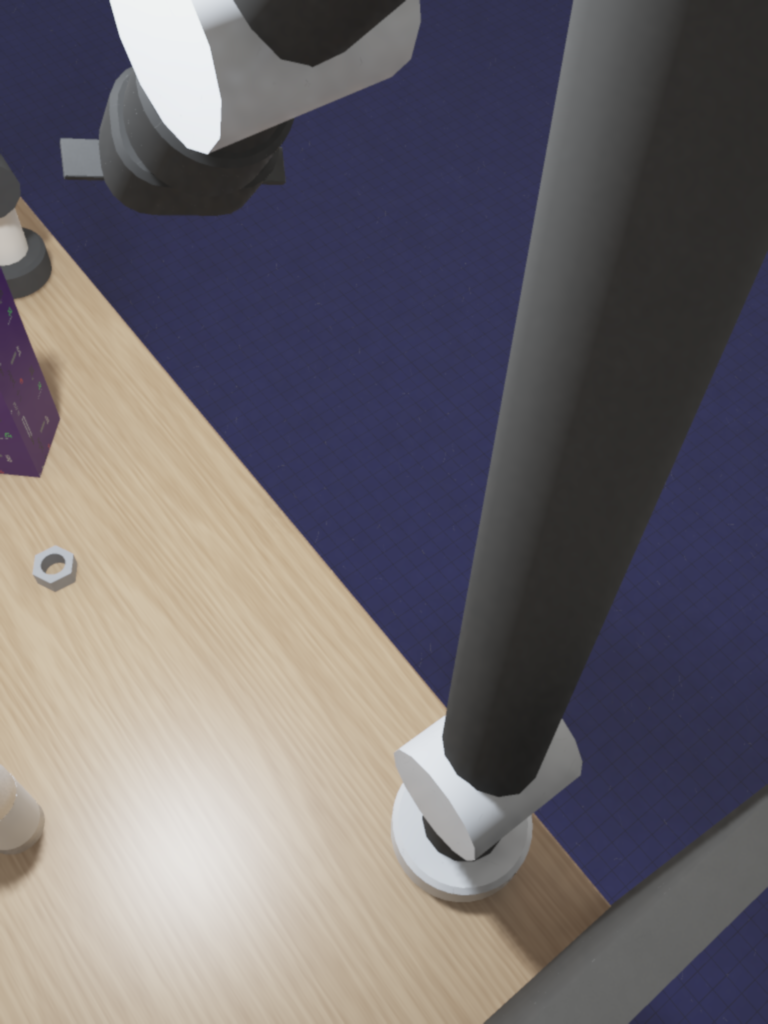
- Distance from pixel (181, 486) to the nut located at (50, 560)? Use feet.
- approximately 0.4 feet
- How far is the nut located at (50, 560) from me, looking through this camera? Use feet.
- approximately 2.7 feet
- Determine the distance from pixel (73, 233) to pixel (81, 480). Use feet.
- approximately 5.6 feet
- what depth is pixel (719, 699) at
Use feet.
- approximately 5.9 feet
